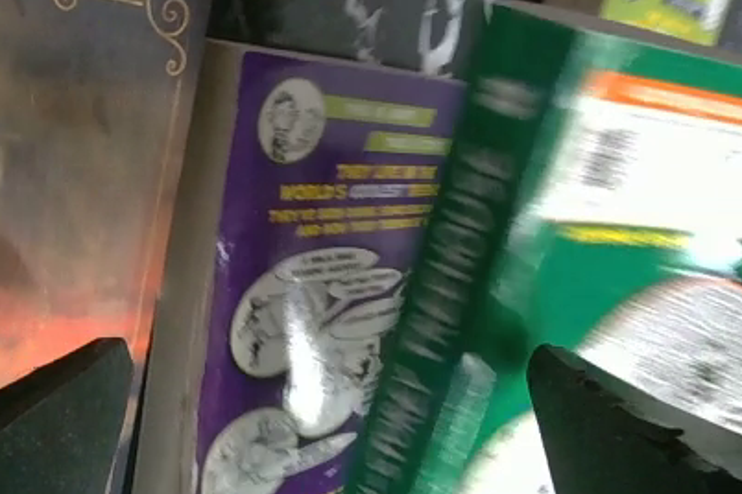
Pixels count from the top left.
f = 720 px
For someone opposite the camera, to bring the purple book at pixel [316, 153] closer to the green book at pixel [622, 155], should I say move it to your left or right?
left
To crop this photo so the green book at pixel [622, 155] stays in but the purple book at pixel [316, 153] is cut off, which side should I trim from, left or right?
left
